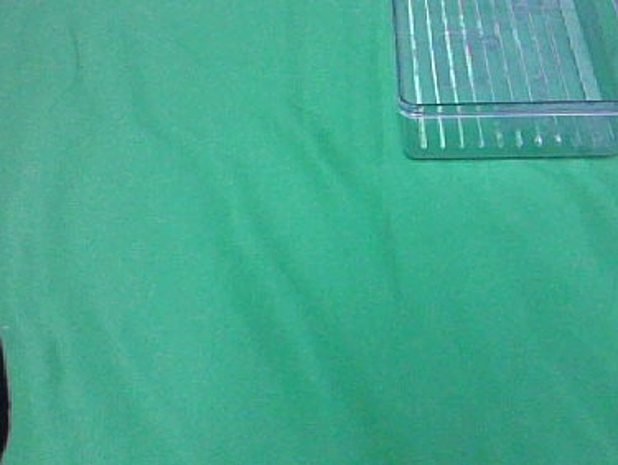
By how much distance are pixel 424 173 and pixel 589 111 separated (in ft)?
0.307

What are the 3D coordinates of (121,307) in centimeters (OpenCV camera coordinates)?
(-9.3, 3.7, 41.2)

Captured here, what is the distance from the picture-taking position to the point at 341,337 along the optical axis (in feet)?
1.306

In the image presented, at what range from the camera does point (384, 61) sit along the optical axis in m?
0.502

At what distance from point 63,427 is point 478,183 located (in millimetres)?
242

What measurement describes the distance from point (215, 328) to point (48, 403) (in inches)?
3.18

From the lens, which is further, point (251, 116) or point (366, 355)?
point (251, 116)

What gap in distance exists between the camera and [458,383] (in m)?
0.383

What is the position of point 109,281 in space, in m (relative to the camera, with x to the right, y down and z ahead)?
(-0.101, 0.024, 0.421)

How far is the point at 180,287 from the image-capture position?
416 mm

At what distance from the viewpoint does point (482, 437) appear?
369 millimetres

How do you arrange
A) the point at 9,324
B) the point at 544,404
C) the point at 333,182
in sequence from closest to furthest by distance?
the point at 544,404 → the point at 9,324 → the point at 333,182

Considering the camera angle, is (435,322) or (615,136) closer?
(435,322)

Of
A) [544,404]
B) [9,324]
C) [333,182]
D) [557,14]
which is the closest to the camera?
[544,404]

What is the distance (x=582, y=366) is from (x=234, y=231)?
18.4 cm

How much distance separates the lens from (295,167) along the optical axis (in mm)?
457

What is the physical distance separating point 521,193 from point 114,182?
22.5 centimetres

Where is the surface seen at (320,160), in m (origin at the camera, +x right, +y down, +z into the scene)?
(0.007, -0.041, 0.459)

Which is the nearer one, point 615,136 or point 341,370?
point 341,370

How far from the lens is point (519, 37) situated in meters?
0.509

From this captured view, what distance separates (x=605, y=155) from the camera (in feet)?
1.489

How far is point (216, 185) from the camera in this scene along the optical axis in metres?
0.452

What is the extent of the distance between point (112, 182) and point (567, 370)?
0.844 ft
